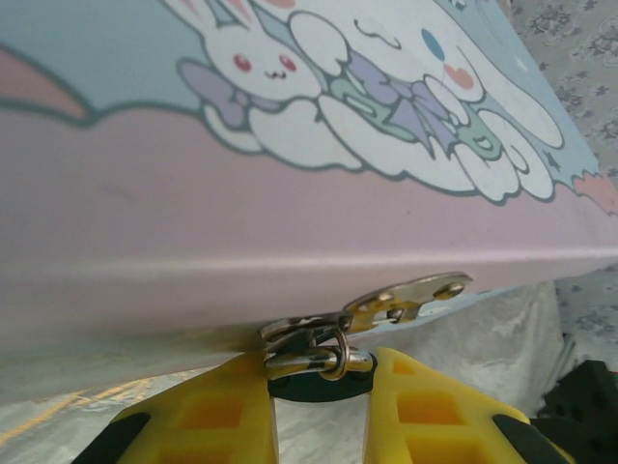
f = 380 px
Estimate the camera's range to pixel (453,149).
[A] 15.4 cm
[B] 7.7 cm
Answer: [B]
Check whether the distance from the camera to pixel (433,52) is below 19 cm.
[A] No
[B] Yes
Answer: [B]
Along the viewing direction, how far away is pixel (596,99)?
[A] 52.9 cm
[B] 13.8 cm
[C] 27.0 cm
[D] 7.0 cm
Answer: [A]
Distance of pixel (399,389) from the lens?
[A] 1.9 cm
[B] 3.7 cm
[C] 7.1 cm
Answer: [C]
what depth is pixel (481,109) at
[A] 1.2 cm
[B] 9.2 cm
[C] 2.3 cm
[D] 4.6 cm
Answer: [B]
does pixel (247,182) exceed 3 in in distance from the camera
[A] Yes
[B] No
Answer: [B]
